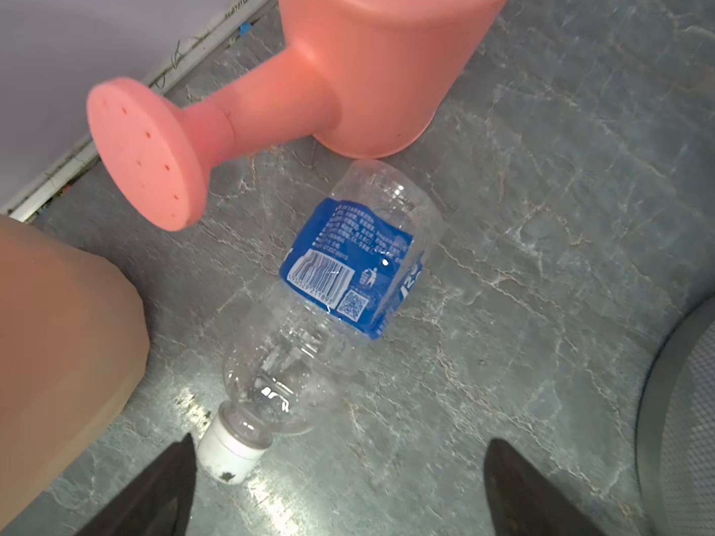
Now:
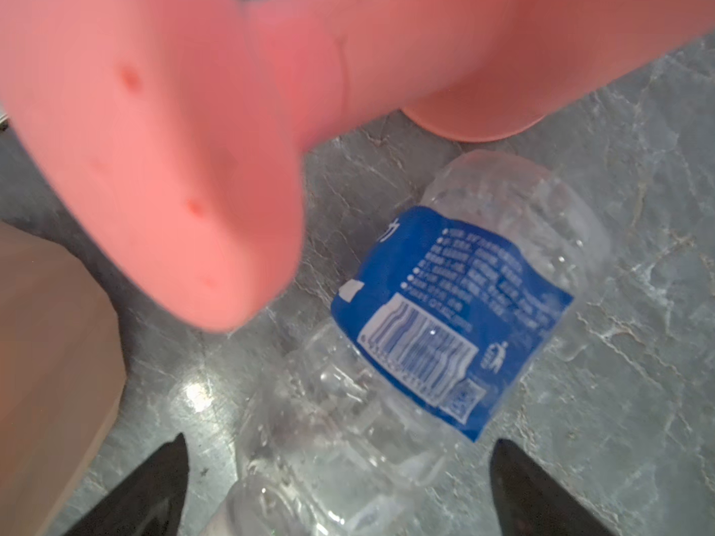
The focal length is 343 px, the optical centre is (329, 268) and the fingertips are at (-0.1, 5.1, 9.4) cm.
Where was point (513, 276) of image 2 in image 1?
[368, 224]
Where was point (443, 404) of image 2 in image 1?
[339, 308]
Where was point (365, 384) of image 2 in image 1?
[296, 309]
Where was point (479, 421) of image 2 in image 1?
[367, 318]
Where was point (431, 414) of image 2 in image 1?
[332, 314]
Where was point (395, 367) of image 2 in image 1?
[306, 287]
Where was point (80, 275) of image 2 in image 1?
[118, 273]
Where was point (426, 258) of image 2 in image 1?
[326, 226]
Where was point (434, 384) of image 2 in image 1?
[329, 293]
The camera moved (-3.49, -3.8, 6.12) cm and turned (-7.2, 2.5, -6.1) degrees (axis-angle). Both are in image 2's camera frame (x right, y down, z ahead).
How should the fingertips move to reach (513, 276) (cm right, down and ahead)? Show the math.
Same point in image 1: (368, 224)
Lens distortion: small
Corrected for the turn = (368, 224) rotated by (7.2, -2.5, 6.1) degrees = (361, 183)
Shift in x = 361 - 513 = -152 px
Pixels from centre = 361 - 329 = 32 px
Depth = (focal length × move right - pixels from centre × move ahead) / shift = (343 × (-3.49) - 32 × 6.12) / (-152) = (-1197.07 - 195.84) / (-152) = -1392.91 / (-152) = 9.2 cm
Right of the camera = (x - centre x) × depth / focal length = (513 - 329) × 9.2 / 343 = 4.9 cm
Down from the camera = (y - centre y) × depth / focal length = (276 - 268) × 9.2 / 343 = 0.2 cm
Offset = (right, down, depth) - fingertips = (4.9, 0.2, 9.2) - (-0.1, 5.1, 9.4) = (5.0, -4.9, -0.2) cm
If I closed now, would that point be between the fingertips? no
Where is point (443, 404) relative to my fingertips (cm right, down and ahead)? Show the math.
Same point in image 1: (339, 308)
Lens distortion: small
Corrected for the turn = (339, 308) rotated by (7.2, -2.5, 6.1) degrees = (322, 265)
Shift in y = 265 - 404 = -139 px
Pixels from centre = 265 - 268 = -3 px
Depth = (focal length × move down - pixels from centre × move ahead) / shift = (343 × (-3.8) - (-3) × 6.12) / (-139) = (-1303.4 - (-18.36)) / (-139) = -1285.04 / (-139) = 9.2 cm
Right of the camera ≈ 3.1 cm
Down from the camera ≈ 3.4 cm
Offset = (right, down, depth) - fingertips = (3.1, 3.4, 9.2) - (-0.1, 5.1, 9.4) = (3.2, -1.7, -0.2) cm
If I closed now, would that point be between the fingertips? maybe
